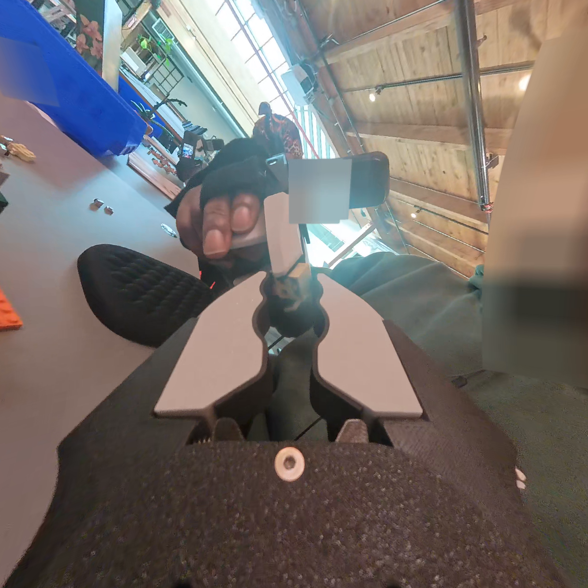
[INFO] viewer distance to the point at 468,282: 327 millimetres
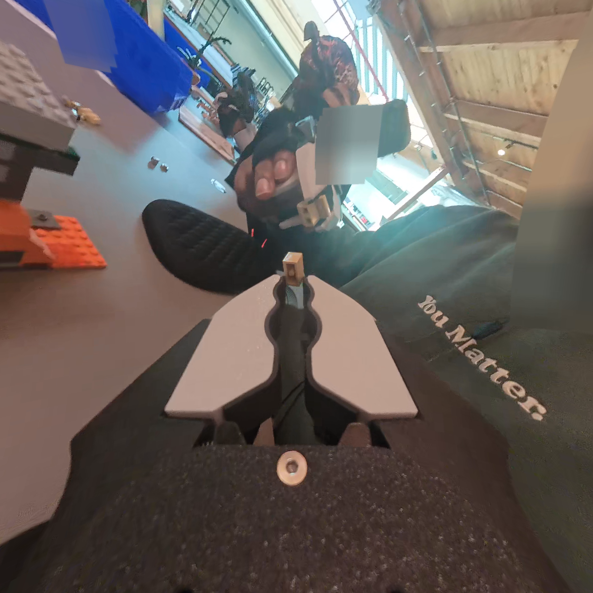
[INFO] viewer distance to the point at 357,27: 4352 millimetres
